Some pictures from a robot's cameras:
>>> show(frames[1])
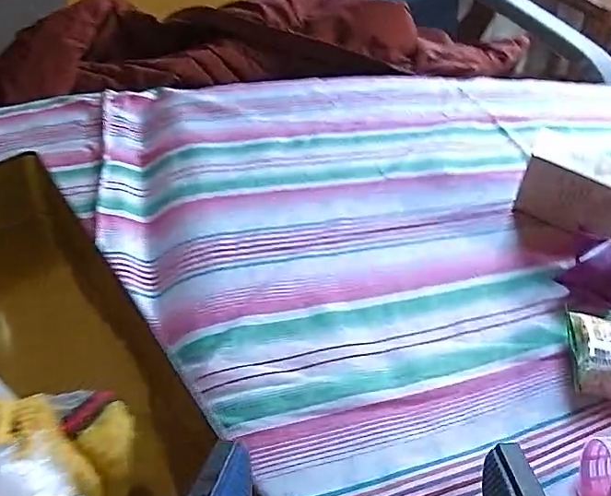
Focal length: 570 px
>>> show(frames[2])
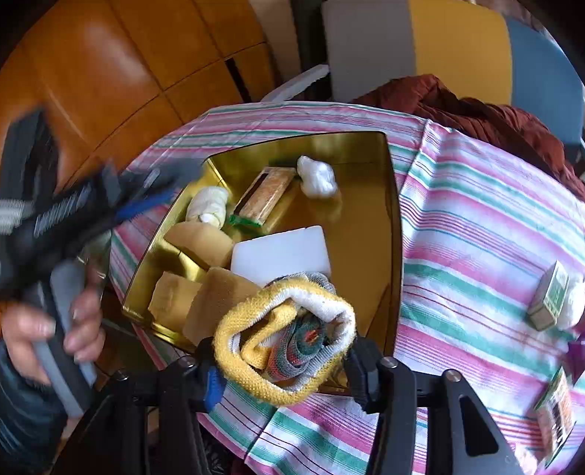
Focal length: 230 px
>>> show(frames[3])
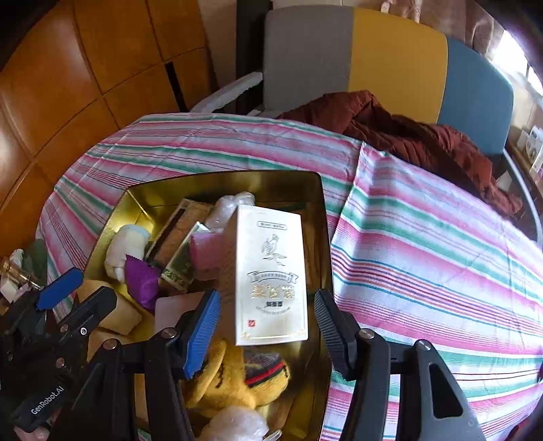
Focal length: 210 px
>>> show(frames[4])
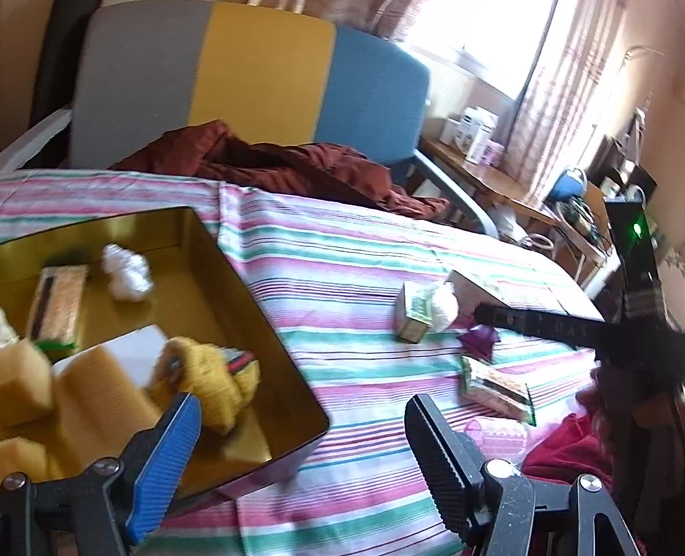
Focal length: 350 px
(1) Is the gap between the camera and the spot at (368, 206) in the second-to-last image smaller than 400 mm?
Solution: yes
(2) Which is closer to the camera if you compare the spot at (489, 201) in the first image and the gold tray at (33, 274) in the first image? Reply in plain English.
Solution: Should be the gold tray at (33, 274) in the first image.
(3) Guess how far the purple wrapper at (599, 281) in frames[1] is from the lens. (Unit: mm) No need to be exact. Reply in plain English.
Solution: Roughly 320 mm from the viewpoint.
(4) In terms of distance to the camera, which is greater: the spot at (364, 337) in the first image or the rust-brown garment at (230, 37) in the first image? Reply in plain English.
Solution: The rust-brown garment at (230, 37) in the first image is the more distant one.
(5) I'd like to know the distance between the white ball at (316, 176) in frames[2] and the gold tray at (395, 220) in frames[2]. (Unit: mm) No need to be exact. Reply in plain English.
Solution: Around 113 mm, point to point.
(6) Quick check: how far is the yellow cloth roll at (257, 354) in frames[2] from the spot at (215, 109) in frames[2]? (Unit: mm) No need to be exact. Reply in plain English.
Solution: roughly 813 mm
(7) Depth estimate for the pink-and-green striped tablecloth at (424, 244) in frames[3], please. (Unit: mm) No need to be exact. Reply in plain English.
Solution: Somewhere near 212 mm.
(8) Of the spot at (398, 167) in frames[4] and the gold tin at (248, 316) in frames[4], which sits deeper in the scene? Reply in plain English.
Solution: The farther one is the spot at (398, 167) in frames[4].
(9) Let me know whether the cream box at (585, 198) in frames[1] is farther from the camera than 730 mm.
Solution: no
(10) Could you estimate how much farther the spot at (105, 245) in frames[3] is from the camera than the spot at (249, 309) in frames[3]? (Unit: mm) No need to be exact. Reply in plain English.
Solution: It's 96 mm deeper.
